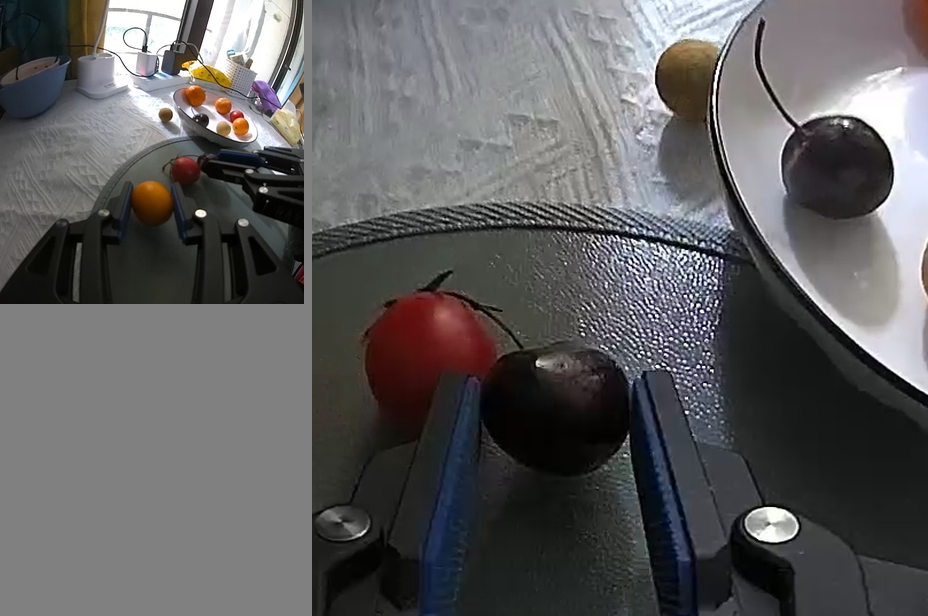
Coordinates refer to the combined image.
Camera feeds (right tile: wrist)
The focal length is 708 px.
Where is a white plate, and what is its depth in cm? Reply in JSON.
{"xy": [862, 374], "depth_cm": 11.6}
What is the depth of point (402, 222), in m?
0.195
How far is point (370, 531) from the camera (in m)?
0.076
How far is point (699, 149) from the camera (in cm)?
19.9
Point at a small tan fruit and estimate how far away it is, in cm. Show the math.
Position in the image: (686, 78)
Edge pixels: (676, 116), (690, 38)
Size in the image = sqrt((690 - 676)**2 + (116 - 38)**2) = 79 px
Actual size ~ 2.3 cm
Depth = focal length * actual size / size in the image = 708 * 2.3 / 79 = 20.6 cm
